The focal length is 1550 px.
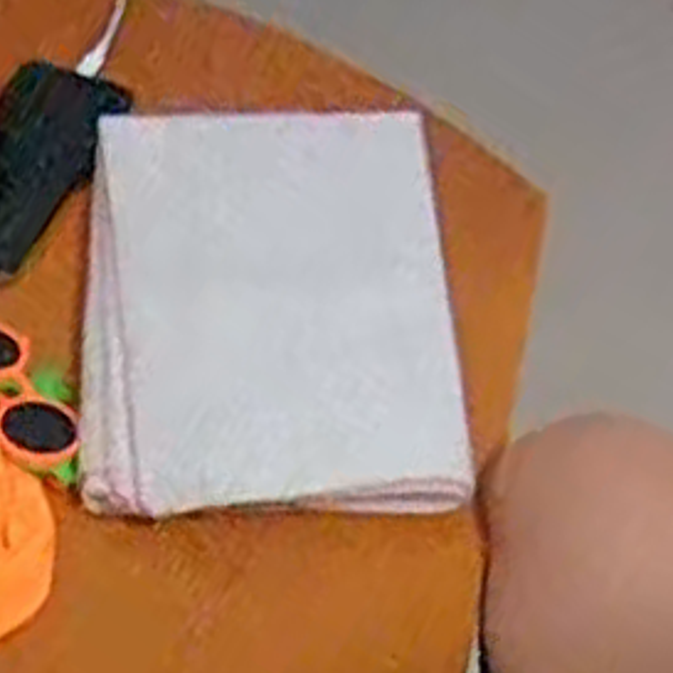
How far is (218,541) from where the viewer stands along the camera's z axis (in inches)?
26.33

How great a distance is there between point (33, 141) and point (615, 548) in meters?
0.378

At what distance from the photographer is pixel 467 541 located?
0.698 m

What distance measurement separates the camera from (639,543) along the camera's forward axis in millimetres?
664

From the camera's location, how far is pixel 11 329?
2.473 ft

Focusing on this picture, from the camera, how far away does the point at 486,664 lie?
702 millimetres

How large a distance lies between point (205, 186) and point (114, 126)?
0.064 meters

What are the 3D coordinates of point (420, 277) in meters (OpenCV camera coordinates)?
(0.040, -0.028, 0.766)

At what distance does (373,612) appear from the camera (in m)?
0.664

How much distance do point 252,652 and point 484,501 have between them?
0.135 m

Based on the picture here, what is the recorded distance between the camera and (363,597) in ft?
2.177

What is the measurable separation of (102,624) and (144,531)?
1.81 inches

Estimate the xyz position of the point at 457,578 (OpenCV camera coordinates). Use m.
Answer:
(0.054, 0.107, 0.687)

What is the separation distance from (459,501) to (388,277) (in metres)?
0.127

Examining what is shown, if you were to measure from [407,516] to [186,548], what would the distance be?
0.104m

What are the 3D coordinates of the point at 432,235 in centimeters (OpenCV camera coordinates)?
(4.7, -4.9, 78.2)

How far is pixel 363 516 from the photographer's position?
70.1 centimetres

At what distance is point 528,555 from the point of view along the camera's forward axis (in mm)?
688
